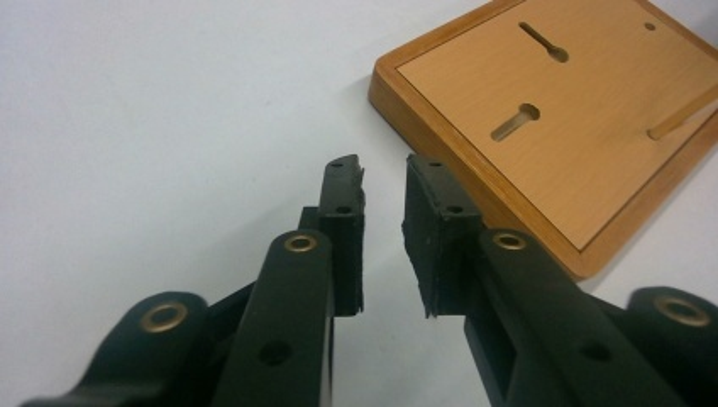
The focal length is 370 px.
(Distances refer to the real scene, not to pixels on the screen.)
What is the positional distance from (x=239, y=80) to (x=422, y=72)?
0.085 m

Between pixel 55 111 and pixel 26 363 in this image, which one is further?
pixel 55 111

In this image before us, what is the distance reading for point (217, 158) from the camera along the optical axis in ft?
0.507

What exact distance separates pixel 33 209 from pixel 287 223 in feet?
0.303

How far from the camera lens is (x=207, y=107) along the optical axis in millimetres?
164

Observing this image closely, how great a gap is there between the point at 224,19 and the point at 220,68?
0.111 feet

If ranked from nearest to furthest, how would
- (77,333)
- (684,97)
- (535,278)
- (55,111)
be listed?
1. (535,278)
2. (77,333)
3. (55,111)
4. (684,97)

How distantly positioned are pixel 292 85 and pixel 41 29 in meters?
0.117

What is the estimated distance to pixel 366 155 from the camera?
167 mm

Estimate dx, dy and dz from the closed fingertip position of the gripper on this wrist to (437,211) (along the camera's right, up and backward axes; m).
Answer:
(0.013, -0.006, 0.024)

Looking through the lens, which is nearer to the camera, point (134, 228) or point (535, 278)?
point (535, 278)

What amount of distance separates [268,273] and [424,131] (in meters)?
0.108

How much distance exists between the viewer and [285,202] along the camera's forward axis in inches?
5.94

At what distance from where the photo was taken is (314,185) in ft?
0.513

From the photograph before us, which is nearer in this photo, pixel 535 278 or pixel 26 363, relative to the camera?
pixel 535 278

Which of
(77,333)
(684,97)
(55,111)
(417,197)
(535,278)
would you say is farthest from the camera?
(684,97)

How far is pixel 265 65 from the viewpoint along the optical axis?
18.0 centimetres

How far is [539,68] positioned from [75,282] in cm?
21.3

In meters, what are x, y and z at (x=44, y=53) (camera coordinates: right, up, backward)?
(-0.141, 0.067, -0.164)

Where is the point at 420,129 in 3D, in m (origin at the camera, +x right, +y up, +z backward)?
(0.026, 0.032, -0.158)

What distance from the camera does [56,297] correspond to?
123 mm

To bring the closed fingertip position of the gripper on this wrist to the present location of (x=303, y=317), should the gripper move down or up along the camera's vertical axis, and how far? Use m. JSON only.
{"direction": "down", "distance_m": 0.023}

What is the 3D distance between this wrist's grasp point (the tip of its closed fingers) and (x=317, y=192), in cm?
5.2

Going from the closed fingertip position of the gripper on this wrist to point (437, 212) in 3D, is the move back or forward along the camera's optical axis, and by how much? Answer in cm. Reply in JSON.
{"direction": "back", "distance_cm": 2.4}

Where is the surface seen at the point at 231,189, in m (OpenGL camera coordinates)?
(-0.052, 0.006, -0.150)

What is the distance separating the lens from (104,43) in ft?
0.561

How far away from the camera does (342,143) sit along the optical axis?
0.549 ft
